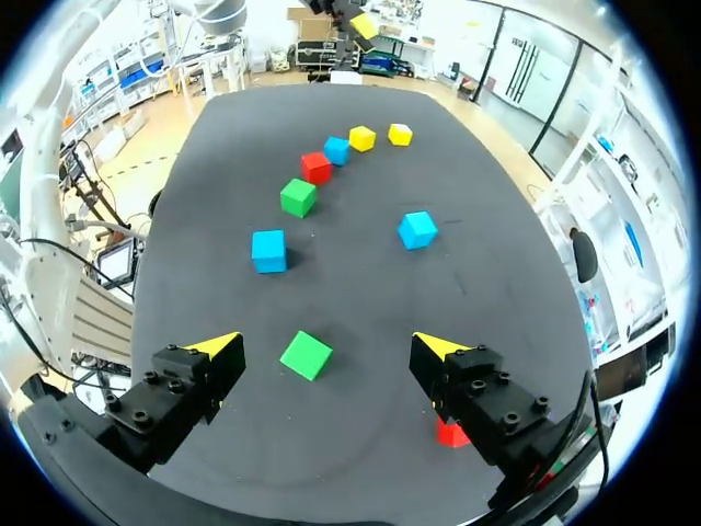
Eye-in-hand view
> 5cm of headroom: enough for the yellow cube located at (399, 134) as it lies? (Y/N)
Y
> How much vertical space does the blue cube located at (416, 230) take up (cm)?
2.9cm
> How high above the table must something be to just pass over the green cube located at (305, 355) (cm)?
2.9cm
